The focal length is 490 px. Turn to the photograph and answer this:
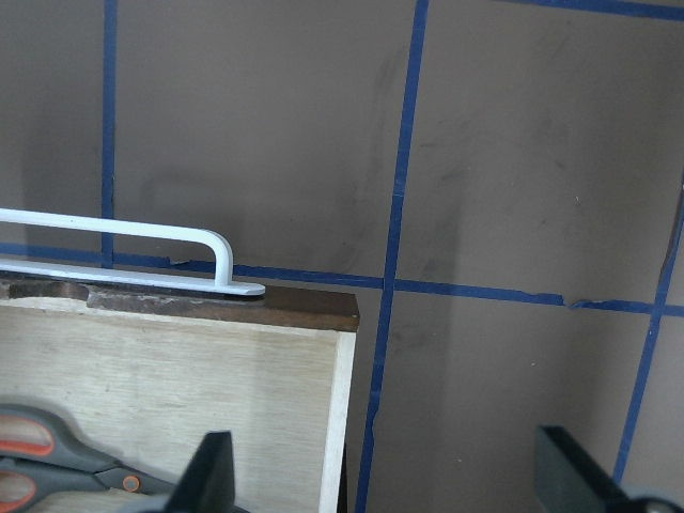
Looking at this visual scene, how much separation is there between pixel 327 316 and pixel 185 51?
0.268 meters

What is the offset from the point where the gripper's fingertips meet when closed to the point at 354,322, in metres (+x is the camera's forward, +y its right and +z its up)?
(0.093, -0.008, 0.025)

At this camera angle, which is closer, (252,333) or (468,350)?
(252,333)

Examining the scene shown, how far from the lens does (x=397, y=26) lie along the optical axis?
1.282ft

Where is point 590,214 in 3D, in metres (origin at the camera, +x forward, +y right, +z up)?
(0.420, 0.206, 0.033)

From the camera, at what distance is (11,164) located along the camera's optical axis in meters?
0.413

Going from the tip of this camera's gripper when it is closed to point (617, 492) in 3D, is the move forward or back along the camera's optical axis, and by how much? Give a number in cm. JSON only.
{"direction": "back", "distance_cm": 4.9}

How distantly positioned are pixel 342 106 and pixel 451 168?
10.4 centimetres

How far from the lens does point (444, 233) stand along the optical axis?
42.3 cm

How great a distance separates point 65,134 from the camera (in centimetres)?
40.8

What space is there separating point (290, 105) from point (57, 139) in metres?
0.196

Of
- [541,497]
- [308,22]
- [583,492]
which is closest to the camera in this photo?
[583,492]

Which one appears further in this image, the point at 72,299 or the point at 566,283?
the point at 566,283

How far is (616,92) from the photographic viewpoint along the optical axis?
400mm

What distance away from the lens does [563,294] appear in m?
0.434

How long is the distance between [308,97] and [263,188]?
3.27 inches

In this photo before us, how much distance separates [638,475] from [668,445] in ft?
0.131

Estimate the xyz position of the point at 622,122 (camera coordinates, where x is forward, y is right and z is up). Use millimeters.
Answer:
(405, 225, 108)

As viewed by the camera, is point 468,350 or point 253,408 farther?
point 468,350

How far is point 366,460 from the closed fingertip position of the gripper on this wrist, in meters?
0.335

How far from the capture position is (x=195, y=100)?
40.3 centimetres

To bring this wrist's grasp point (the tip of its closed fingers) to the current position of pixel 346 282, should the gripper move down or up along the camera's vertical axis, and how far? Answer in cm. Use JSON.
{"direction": "up", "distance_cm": 3.4}

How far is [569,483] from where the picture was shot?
122mm

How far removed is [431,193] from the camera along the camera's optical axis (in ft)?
1.367

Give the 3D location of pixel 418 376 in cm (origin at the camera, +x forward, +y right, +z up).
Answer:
(44.9, 6.4, -11.2)

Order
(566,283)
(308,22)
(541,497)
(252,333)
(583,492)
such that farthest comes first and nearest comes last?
(566,283) → (308,22) → (252,333) → (541,497) → (583,492)

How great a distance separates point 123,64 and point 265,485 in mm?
339
